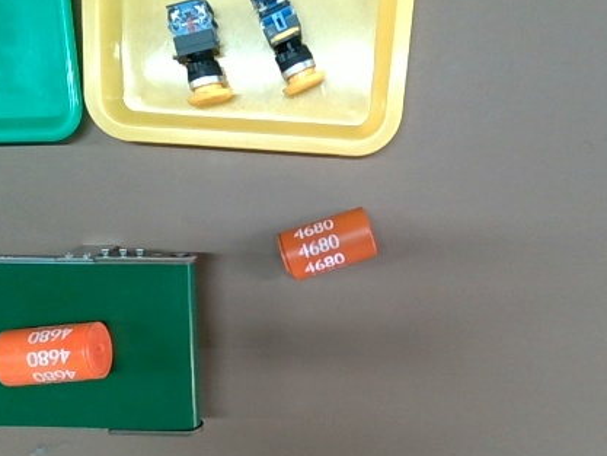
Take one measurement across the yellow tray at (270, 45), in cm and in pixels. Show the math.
Physical size: about 26.5 cm
Edges: (83, 45), (408, 45)
Apparent size = 408 - 83 = 325 px
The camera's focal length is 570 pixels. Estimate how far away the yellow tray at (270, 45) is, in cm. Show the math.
Distance from the camera = focal length * physical size / apparent size = 570 * 26.5 / 325 = 46.5 cm
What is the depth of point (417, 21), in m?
0.47
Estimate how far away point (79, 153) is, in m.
0.51
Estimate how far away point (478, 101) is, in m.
0.49
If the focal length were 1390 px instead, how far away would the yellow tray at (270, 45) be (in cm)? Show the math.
Distance from the camera = focal length * physical size / apparent size = 1390 * 26.5 / 325 = 113.3 cm
